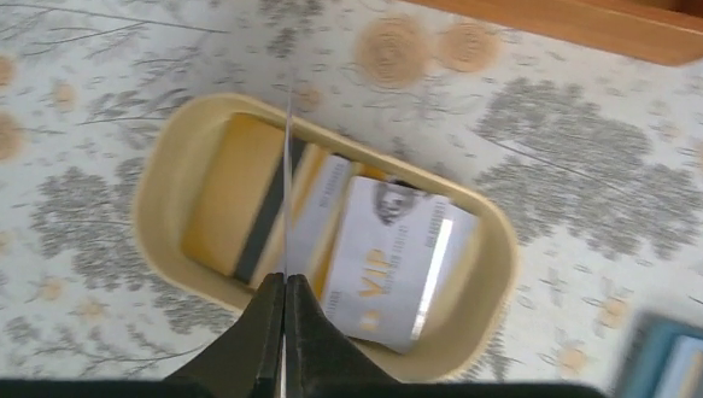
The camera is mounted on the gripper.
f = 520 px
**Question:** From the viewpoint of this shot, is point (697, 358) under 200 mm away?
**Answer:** No.

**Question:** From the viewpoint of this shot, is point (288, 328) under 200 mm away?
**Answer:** Yes.

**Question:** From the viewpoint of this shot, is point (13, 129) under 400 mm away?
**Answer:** Yes.

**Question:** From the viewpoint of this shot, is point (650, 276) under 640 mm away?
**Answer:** Yes.

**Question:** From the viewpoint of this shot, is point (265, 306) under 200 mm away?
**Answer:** Yes.

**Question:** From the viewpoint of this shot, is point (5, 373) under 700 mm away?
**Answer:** Yes.

